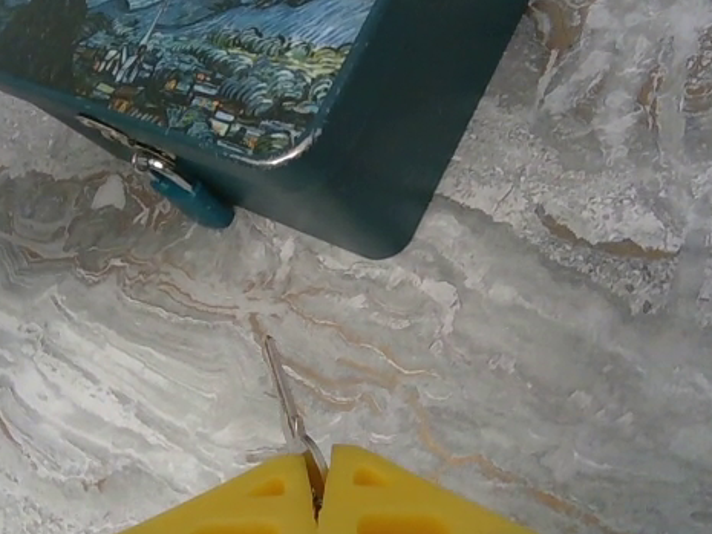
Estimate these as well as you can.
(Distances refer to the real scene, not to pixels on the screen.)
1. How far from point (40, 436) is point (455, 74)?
21.4 cm
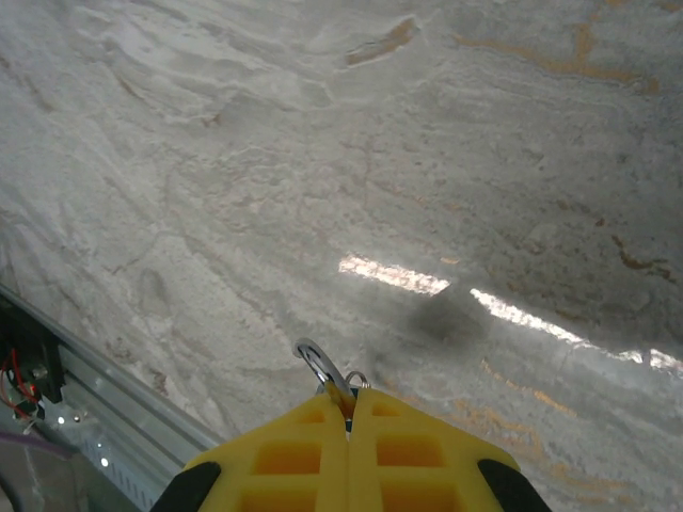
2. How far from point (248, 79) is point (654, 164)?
12.9 cm
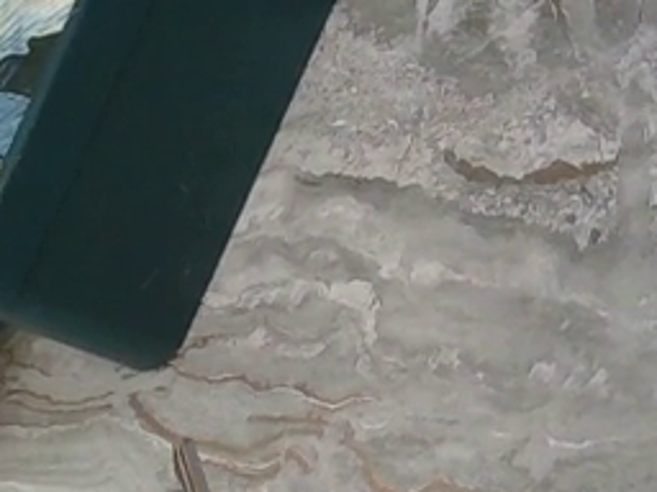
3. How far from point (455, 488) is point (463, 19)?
11.4 cm
